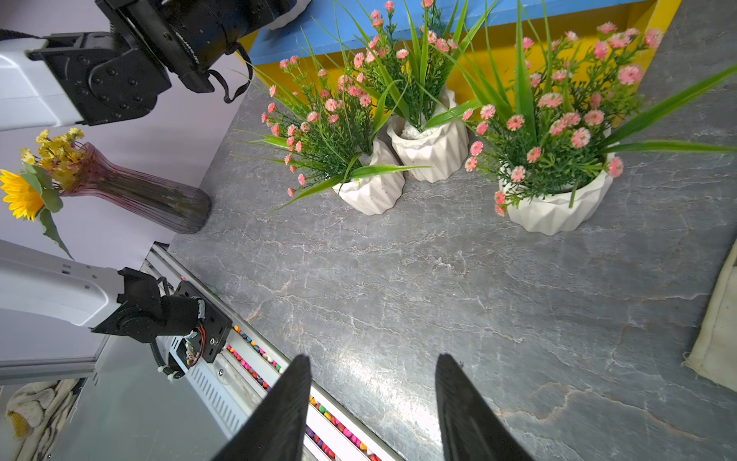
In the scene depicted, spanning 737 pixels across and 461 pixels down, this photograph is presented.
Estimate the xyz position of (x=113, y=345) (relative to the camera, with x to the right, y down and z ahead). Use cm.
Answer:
(-60.1, 26.4, 60.1)

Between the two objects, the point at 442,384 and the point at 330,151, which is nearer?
the point at 442,384

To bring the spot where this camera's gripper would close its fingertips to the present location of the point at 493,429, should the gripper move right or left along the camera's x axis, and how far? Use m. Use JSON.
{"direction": "right", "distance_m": 0.029}

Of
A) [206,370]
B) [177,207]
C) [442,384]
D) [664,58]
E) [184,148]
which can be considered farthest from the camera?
[184,148]

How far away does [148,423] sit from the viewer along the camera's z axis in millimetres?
465

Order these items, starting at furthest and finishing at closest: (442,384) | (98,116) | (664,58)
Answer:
(664,58) → (98,116) → (442,384)

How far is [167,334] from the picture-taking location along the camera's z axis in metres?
0.42

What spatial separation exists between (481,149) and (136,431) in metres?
0.71

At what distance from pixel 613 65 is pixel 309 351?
40.6cm

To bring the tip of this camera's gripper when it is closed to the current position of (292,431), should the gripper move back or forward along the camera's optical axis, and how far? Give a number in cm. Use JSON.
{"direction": "back", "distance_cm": 1.8}

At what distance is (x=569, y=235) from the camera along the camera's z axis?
265 mm

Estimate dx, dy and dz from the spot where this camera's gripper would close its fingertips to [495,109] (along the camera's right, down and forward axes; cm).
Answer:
(9.2, -12.9, 9.6)

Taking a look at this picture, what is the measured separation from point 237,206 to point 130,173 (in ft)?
0.62

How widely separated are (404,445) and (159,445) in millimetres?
444

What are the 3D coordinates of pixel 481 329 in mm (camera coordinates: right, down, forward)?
(118, 104, 274)

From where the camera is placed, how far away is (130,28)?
21.4 centimetres

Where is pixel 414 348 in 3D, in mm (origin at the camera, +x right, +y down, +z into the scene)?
(51, 134, 298)

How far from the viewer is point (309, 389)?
0.320 ft

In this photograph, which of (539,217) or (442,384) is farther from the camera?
(539,217)

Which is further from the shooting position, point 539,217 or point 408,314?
point 408,314

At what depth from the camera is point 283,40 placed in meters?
0.37

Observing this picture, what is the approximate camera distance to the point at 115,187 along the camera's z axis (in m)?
0.47

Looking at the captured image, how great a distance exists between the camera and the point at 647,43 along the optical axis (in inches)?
5.96

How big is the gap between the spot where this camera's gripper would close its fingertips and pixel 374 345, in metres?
0.24

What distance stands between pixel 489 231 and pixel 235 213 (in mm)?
490

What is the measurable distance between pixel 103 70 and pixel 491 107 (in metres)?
0.31

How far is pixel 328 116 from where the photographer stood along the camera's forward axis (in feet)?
0.84
